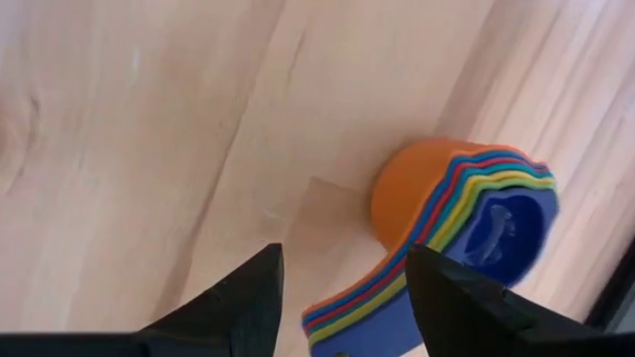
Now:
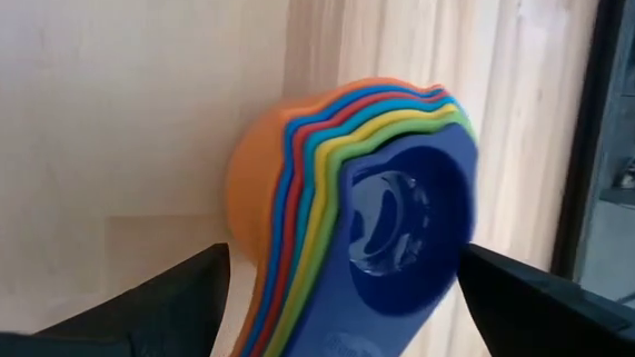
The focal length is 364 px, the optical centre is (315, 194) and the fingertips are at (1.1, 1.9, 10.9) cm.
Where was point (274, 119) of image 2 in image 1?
[432, 148]
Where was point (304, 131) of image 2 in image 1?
[463, 165]
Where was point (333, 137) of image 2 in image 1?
[478, 174]
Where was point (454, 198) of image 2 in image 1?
[532, 234]
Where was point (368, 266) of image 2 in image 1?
[467, 257]
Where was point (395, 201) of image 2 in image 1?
[492, 223]
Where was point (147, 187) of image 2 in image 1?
[339, 165]
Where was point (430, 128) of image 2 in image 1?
[534, 187]
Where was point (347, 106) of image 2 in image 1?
[491, 158]
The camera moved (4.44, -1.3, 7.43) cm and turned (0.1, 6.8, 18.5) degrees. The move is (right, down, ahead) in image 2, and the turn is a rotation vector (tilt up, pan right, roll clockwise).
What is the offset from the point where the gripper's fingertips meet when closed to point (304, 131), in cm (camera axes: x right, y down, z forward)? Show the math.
Match in image 1: (463, 165)
Lens distortion: small
Corrected for the turn = (463, 165) rotated by (-0.1, -6.8, -18.5) degrees = (400, 130)
Parallax in x = 400 - 304 = 96 px
Pixels from centre = 400 - 315 = 85 px
Depth = (focal length * move right - pixels from centre * move ahead) / parallax = (364 * 4.44 - 85 * 7.43) / 96 = (1616.16 - 631.55) / 96 = 984.61 / 96 = 10.3 cm
Right of the camera = (x - centre x) * depth / focal length = (304 - 315) * 10.3 / 364 = -0.3 cm
Down from the camera = (y - centre y) * depth / focal length = (131 - 194) * 10.3 / 364 = -1.8 cm
From the fingertips = (right, down, depth) - fingertips = (-0.3, -1.8, 10.3) - (1.1, 1.9, 10.9) = (-1.4, -3.7, -0.6) cm
Would closing now pinch that exact spot? no
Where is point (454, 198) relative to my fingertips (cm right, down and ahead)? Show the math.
Match in image 1: (532, 234)
Lens distortion: small, but the parallax is too slight for a reliable depth
Estimated depth: about 11.3 cm
Right of the camera = (x - centre x) * depth / focal length = (454 - 315) * 11.3 / 364 = 4.3 cm
Down from the camera = (y - centre y) * depth / focal length = (198 - 194) * 11.3 / 364 = 0.1 cm
From the fingertips = (right, down, depth) - fingertips = (4.3, 0.1, 11.3) - (1.1, 1.9, 10.9) = (3.2, -1.8, 0.4) cm
Would closing now pinch that exact spot? maybe
